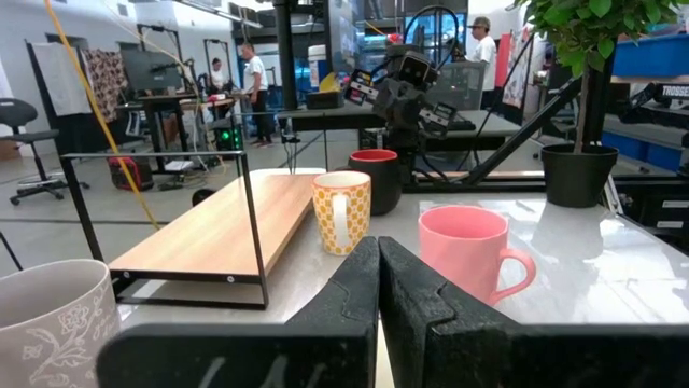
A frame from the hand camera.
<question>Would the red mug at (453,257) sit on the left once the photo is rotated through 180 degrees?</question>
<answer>yes</answer>
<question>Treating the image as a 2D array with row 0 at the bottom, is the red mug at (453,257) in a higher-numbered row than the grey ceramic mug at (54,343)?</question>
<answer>yes</answer>
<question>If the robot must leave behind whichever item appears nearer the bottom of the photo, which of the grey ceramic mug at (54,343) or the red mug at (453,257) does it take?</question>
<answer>the red mug</answer>
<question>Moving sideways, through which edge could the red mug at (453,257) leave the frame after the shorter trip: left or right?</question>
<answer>right</answer>
